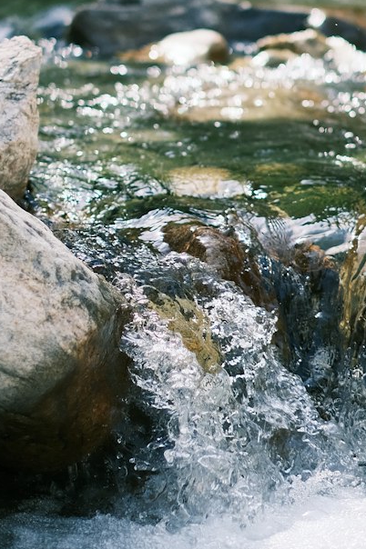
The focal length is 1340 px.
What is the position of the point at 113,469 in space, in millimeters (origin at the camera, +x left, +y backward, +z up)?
(217, -4250, -611)

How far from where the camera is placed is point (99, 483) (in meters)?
4.23

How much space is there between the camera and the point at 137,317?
14.8ft

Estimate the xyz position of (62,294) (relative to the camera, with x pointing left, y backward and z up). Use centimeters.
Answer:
(35, -400, -6)

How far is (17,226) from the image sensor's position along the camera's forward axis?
13.2 ft

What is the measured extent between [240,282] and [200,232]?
0.87ft

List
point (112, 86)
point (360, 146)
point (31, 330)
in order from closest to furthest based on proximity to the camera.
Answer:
point (31, 330), point (360, 146), point (112, 86)

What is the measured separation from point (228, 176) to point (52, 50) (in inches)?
104

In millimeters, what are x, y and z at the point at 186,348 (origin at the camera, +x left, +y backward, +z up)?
(-11, -4465, -245)

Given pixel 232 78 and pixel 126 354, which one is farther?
pixel 232 78

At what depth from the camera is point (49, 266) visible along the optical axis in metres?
4.01

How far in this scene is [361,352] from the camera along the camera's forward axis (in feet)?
15.2

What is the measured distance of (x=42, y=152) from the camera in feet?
18.9

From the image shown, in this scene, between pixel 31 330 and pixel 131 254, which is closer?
pixel 31 330

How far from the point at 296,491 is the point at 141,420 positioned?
55cm

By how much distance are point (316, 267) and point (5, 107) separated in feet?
4.14

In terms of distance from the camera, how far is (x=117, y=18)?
790 cm

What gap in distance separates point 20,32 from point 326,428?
437cm

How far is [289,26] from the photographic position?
317 inches

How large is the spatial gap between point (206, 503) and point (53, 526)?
499mm

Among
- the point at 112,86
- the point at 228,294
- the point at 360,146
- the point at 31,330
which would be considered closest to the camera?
the point at 31,330

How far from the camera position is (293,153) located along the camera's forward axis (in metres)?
5.76

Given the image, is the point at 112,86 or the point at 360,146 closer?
the point at 360,146
